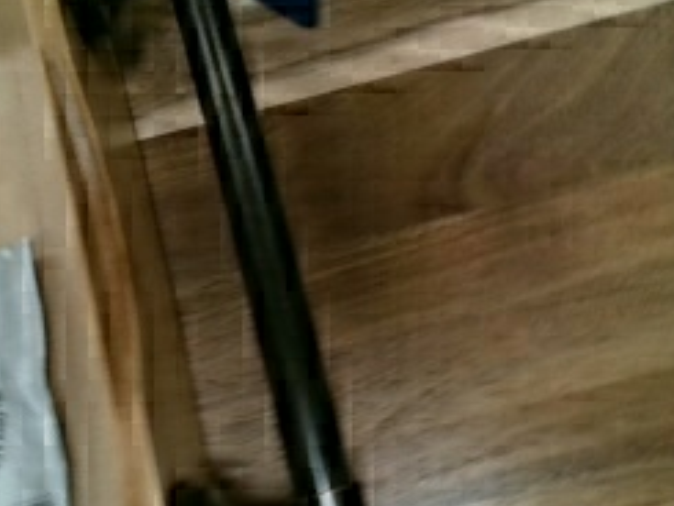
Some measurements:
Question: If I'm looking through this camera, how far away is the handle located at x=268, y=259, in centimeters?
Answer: 30.6 centimeters

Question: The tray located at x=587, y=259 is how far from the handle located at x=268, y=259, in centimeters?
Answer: 14.8 centimeters

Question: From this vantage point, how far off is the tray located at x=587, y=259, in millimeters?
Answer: 370 millimeters

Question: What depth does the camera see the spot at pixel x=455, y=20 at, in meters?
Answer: 0.399 meters

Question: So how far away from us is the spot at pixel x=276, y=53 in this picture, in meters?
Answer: 0.400 meters

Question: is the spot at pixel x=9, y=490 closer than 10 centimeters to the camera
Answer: no

